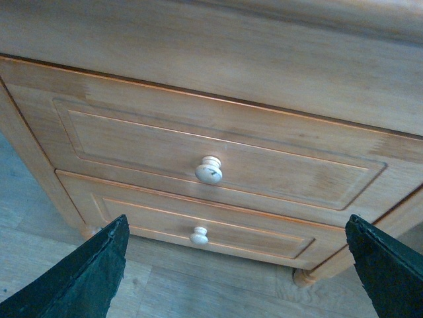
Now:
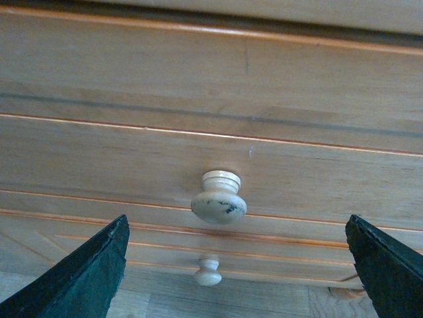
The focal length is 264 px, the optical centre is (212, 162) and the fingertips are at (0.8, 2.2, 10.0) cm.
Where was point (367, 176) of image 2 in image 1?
[281, 165]
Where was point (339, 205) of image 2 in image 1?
[273, 184]
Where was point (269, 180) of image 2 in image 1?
[235, 164]
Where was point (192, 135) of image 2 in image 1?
[199, 136]
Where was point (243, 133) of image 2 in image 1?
[222, 138]
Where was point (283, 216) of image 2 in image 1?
[245, 190]
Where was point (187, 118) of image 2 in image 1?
[198, 128]
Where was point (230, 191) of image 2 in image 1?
[214, 165]
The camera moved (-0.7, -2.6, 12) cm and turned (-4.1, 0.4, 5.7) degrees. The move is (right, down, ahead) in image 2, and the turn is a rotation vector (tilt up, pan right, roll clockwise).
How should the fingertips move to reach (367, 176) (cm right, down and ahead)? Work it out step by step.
Match in image 1: (281, 165)
Lens distortion: small
Corrected for the turn = (281, 165) rotated by (4.1, -0.4, -5.7) degrees = (278, 139)
Parallax in x = 278 - 367 = -89 px
Pixels from centre = 278 - 212 = 66 px
Depth = (focal length * move right - pixels from centre * move ahead) / parallax = (264 * (-0.7) - 66 * 12) / (-89) = (-184.8 - 792) / (-89) = -976.8 / (-89) = 11.0 cm
Right of the camera = (x - centre x) * depth / focal length = (367 - 212) * 11.0 / 264 = 6.5 cm
Down from the camera = (y - centre y) * depth / focal length = (176 - 162) * 11.0 / 264 = 0.6 cm
From the fingertips = (right, down, depth) - fingertips = (6.5, 0.6, 11.0) - (0.8, 2.2, 10.0) = (5.7, -1.6, 1.0) cm
Would the fingertips close on that exact spot? no
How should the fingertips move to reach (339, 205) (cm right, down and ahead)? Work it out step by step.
Match in image 1: (273, 184)
Lens distortion: small
Corrected for the turn = (273, 184) rotated by (4.1, -0.4, -5.7) degrees = (272, 159)
Parallax in x = 272 - 339 = -67 px
Pixels from centre = 272 - 212 = 60 px
Depth = (focal length * move right - pixels from centre * move ahead) / parallax = (264 * (-0.7) - 60 * 12) / (-67) = (-184.8 - 720) / (-67) = -904.8 / (-67) = 13.5 cm
Right of the camera = (x - centre x) * depth / focal length = (339 - 212) * 13.5 / 264 = 6.5 cm
Down from the camera = (y - centre y) * depth / focal length = (205 - 162) * 13.5 / 264 = 2.2 cm
From the fingertips = (right, down, depth) - fingertips = (6.5, 2.2, 13.5) - (0.8, 2.2, 10.0) = (5.7, 0.0, 3.5) cm
Would the fingertips close on that exact spot? no
